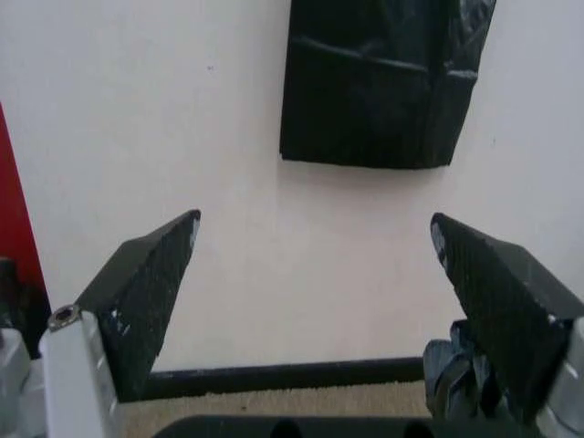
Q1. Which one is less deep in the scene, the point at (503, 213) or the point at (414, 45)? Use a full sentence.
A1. The point at (503, 213) and the point at (414, 45) differ in depth, and the closer of them is the point at (414, 45).

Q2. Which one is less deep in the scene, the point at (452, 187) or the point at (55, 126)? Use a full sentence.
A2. The point at (452, 187) and the point at (55, 126) differ in depth, and the closer of them is the point at (55, 126).

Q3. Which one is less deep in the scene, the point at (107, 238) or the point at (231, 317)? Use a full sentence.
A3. The point at (107, 238) and the point at (231, 317) differ in depth, and the closer of them is the point at (107, 238).

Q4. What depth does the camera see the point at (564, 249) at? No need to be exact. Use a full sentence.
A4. The camera is separated from the point at (564, 249) by 650 mm.

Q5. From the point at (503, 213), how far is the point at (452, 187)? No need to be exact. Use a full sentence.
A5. Measured in 3D, the distance from the point at (503, 213) to the point at (452, 187) is 136 mm.

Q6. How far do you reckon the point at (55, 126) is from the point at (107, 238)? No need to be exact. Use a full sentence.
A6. In the real scene, the point at (55, 126) and the point at (107, 238) are separated by 145 mm, point to point.

